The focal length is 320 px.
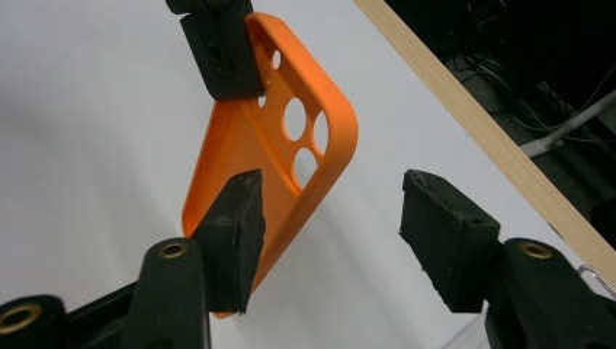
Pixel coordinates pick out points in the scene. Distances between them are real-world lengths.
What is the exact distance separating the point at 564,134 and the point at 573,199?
29.1cm

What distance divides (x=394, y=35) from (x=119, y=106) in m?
0.405

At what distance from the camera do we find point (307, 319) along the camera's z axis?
231 millimetres

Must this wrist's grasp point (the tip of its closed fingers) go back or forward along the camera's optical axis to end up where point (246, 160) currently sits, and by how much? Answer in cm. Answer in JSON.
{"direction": "forward", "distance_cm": 3.8}

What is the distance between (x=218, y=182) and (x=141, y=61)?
0.224 metres

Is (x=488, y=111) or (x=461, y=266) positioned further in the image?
(x=488, y=111)

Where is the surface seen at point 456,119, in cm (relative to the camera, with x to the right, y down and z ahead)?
(20.4, -7.4, 43.0)

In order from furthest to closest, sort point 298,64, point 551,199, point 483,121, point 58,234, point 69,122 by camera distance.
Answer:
1. point 483,121
2. point 551,199
3. point 69,122
4. point 58,234
5. point 298,64

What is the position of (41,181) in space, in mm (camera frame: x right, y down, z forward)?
(-198, 5, 233)

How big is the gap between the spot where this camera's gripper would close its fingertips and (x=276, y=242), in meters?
0.035

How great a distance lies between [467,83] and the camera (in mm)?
1619

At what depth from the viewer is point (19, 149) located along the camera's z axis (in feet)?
0.791

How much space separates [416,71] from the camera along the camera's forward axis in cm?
46.0

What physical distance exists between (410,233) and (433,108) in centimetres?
34.8

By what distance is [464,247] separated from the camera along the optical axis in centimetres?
7.1

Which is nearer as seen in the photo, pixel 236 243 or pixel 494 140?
pixel 236 243

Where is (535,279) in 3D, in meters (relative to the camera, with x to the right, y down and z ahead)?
(0.042, 0.020, 0.058)

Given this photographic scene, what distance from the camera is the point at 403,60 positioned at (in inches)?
17.15

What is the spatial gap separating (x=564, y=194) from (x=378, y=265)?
153.5 centimetres

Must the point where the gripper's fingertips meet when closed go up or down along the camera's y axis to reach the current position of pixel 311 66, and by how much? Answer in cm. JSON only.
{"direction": "up", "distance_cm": 4.2}

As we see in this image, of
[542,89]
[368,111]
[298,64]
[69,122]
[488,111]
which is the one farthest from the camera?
[542,89]

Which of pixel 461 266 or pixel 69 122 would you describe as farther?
pixel 69 122

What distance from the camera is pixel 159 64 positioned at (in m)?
0.320

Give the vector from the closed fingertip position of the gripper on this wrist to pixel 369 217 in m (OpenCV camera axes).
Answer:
(0.048, 0.033, 0.178)

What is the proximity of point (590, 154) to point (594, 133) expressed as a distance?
0.143 meters

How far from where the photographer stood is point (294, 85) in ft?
0.397

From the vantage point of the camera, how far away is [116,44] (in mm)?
320
